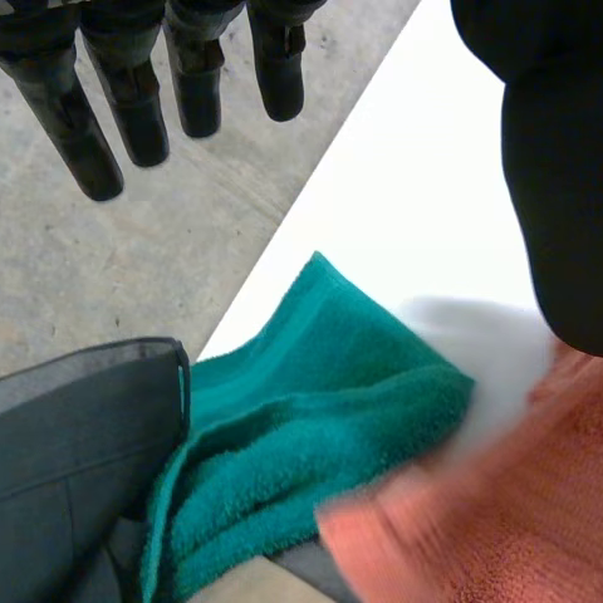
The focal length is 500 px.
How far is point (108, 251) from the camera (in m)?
0.538
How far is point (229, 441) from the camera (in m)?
0.229
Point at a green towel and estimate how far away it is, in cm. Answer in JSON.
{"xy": [305, 429], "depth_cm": 19.8}
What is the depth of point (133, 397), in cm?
20.7
